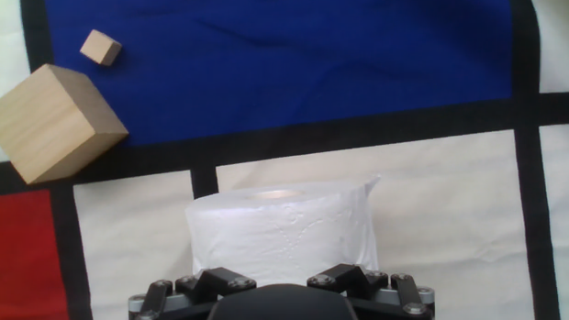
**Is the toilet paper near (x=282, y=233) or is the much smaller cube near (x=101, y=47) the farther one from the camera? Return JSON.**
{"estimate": "much smaller cube"}

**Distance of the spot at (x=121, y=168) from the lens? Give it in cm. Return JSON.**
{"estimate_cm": 34.5}

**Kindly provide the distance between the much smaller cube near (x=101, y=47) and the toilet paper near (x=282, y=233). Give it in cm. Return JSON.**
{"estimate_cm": 21.5}

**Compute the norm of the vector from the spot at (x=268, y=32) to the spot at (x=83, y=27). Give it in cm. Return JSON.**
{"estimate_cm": 15.1}

